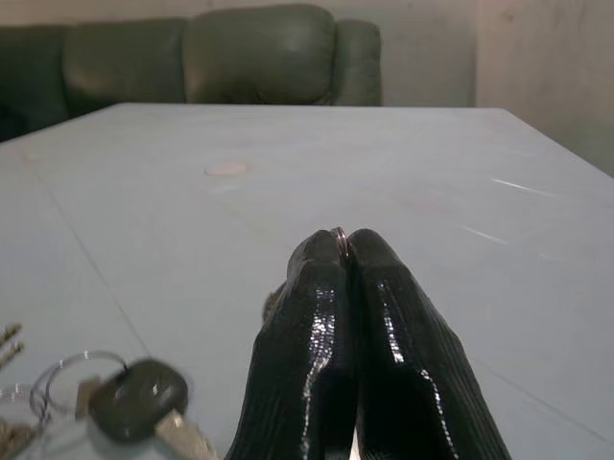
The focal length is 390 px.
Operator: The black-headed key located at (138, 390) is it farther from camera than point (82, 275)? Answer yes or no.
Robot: no
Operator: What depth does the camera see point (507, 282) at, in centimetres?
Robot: 23.1 cm
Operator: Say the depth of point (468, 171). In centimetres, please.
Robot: 40.6 cm
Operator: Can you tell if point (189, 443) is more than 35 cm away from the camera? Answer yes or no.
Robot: no
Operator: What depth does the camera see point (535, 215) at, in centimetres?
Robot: 30.9 cm
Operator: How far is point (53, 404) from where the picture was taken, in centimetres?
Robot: 16.2 cm
